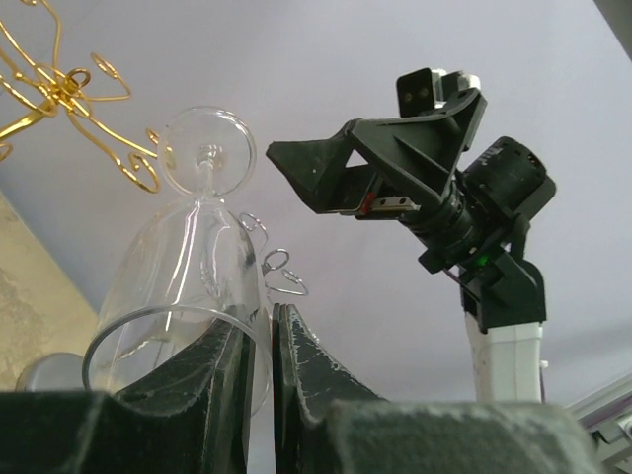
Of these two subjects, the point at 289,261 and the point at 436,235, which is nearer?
the point at 436,235

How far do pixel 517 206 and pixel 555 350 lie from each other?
18.30 inches

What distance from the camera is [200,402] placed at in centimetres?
6.4

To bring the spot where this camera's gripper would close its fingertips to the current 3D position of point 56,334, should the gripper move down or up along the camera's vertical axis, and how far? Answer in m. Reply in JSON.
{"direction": "down", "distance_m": 0.120}

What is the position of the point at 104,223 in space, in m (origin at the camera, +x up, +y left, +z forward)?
(0.024, 0.384, 0.740)

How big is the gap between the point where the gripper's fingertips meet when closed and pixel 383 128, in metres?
0.181

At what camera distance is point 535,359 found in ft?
1.328

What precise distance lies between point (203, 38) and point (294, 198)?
30.2 cm

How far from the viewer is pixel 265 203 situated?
28.32 inches

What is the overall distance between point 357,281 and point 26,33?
0.670 meters

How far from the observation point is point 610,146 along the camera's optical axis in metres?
0.677

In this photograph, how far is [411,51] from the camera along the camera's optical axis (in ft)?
2.199

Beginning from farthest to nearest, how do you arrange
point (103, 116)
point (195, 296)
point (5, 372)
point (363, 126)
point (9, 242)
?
1. point (103, 116)
2. point (9, 242)
3. point (5, 372)
4. point (363, 126)
5. point (195, 296)

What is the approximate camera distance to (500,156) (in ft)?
1.281

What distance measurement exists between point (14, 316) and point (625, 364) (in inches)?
37.75

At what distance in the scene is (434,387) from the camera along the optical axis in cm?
75.7

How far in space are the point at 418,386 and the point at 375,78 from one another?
1.732 ft

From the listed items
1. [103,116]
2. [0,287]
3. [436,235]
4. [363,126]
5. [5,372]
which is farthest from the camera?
[103,116]

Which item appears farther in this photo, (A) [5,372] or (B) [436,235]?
(A) [5,372]

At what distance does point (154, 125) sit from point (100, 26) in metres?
0.187

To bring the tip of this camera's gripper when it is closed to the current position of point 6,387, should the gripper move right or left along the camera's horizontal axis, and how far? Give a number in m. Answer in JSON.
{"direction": "left", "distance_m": 0.359}

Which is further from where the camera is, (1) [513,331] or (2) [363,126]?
(1) [513,331]

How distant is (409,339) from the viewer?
0.745 metres

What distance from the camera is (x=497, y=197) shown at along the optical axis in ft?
1.257

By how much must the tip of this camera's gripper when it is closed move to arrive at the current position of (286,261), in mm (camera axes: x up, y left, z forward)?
(-16, 33, 580)

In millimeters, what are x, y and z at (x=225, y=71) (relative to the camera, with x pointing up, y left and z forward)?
(272, 150, 690)

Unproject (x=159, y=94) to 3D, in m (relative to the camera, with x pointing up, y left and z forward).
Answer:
(0.242, 0.266, 0.701)
